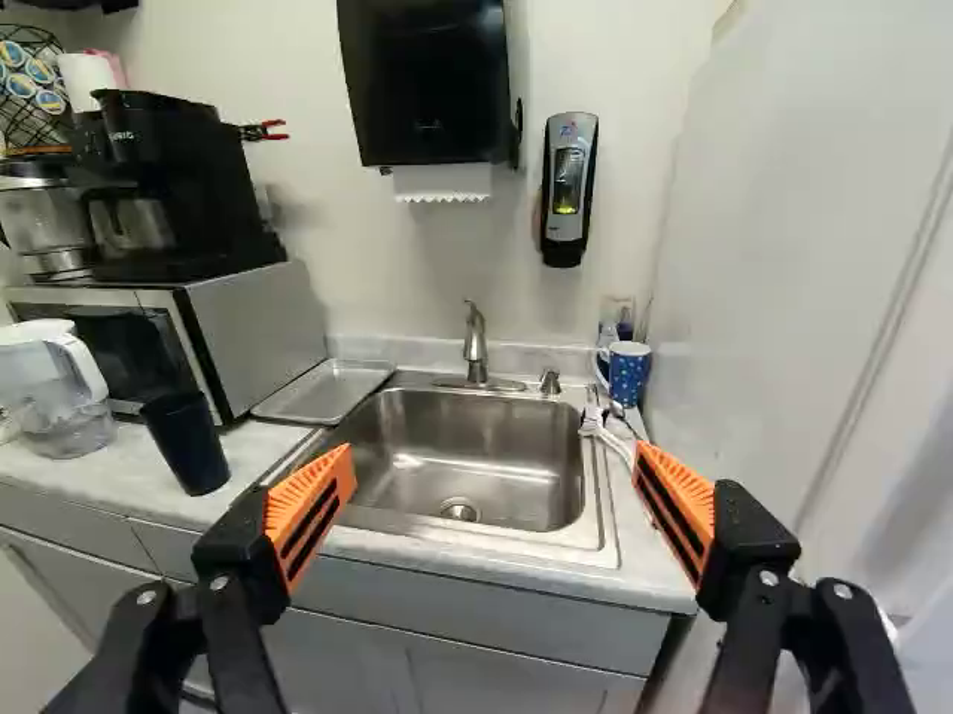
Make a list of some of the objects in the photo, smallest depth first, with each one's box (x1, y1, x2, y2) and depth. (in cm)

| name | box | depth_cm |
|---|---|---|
| black cup | [140, 391, 229, 495] | 55.3 |
| black paper towel dispenser | [338, 0, 518, 167] | 59.1 |
| soap dispenser | [539, 112, 599, 268] | 68.9 |
| white dish brush | [578, 403, 634, 473] | 71.8 |
| black coffee maker | [71, 89, 287, 283] | 72.4 |
| silver microwave | [3, 260, 328, 424] | 76.9 |
| blue mug | [608, 341, 651, 408] | 77.9 |
| silver faucet | [433, 299, 527, 391] | 91.7 |
| silver faucet | [539, 366, 563, 396] | 91.8 |
| metal tray | [252, 358, 395, 425] | 93.3 |
| stainless steel sink | [265, 372, 616, 565] | 96.7 |

